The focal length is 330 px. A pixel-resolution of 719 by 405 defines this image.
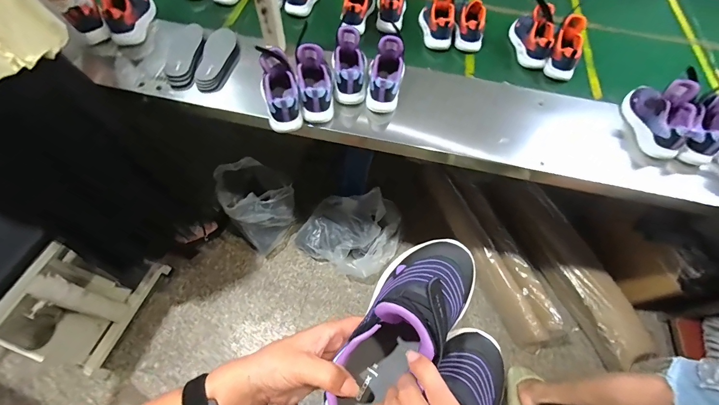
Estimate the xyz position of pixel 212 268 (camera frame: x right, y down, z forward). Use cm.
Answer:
(-58.5, 26.2, 129.7)

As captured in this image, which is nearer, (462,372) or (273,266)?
(462,372)

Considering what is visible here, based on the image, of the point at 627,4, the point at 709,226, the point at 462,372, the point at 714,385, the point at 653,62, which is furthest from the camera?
the point at 627,4

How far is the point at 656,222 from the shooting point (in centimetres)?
113.1

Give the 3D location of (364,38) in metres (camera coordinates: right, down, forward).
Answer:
(0.016, -0.505, 1.003)

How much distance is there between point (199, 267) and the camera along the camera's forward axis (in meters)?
1.316

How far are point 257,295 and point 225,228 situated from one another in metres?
0.317

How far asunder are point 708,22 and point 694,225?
777 millimetres

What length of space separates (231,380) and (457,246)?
0.251 meters

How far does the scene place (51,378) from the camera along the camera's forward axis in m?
1.075

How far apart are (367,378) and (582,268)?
1331mm

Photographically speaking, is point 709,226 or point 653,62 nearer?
point 709,226

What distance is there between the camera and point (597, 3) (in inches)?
54.49

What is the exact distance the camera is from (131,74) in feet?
2.651

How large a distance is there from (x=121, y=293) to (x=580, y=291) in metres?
1.613

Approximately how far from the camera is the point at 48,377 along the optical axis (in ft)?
3.528

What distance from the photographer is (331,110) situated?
75.2 cm

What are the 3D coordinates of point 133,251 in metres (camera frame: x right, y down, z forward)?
(-0.764, 0.167, 1.102)

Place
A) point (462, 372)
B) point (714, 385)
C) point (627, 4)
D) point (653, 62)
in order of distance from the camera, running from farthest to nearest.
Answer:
point (627, 4) > point (653, 62) > point (714, 385) > point (462, 372)

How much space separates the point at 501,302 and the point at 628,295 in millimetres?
501

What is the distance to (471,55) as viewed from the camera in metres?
0.951

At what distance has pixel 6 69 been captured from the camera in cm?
49.1
